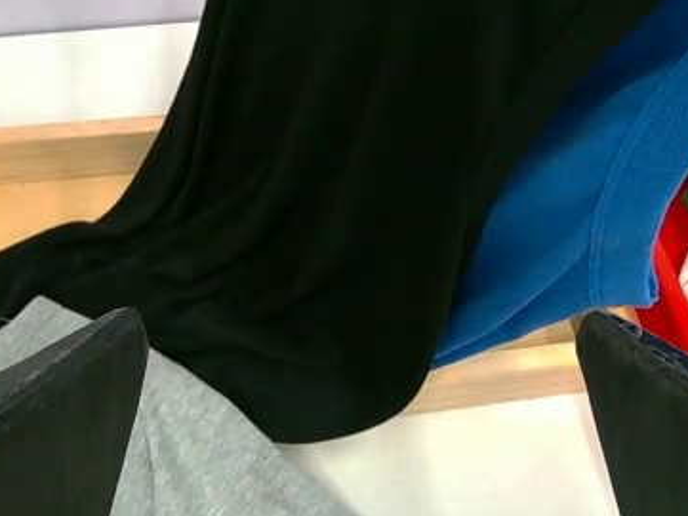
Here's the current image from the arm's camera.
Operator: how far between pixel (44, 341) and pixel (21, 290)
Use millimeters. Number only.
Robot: 73
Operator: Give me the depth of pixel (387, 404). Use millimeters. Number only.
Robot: 406
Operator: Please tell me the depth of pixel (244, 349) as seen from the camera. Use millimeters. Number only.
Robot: 442
